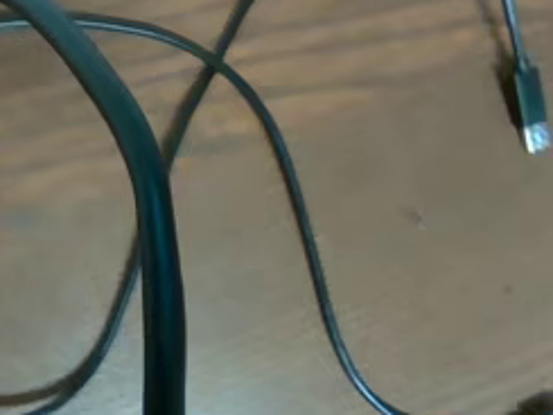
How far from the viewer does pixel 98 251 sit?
0.302 m

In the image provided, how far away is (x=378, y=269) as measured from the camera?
0.346 meters

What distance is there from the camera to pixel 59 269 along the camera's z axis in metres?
0.296

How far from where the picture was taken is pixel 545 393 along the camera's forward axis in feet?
1.209

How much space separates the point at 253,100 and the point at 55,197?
99 millimetres

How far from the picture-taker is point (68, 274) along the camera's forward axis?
0.297m

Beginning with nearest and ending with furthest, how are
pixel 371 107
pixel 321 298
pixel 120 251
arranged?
1. pixel 120 251
2. pixel 321 298
3. pixel 371 107

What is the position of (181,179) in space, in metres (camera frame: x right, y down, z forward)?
(-0.042, -0.012, 0.319)

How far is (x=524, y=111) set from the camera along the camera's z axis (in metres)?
0.376

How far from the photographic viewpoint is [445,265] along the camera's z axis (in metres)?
0.358

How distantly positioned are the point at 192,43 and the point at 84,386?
6.15 inches

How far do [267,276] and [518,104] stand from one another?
152mm

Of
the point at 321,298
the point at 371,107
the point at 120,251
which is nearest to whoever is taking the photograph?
the point at 120,251

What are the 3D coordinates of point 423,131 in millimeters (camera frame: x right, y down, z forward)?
(67, -35, 363)

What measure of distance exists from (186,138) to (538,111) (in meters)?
0.174

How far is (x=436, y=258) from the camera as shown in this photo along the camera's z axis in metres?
0.357

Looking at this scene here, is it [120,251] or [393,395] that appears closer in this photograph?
[120,251]

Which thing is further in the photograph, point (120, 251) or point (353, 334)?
point (353, 334)

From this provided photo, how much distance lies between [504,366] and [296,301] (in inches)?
4.25

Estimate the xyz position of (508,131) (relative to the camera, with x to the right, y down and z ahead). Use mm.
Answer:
(110, -36, 379)

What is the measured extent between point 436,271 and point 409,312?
0.078 feet

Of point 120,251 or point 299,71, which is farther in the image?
point 299,71

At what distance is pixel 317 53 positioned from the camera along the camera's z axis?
349mm
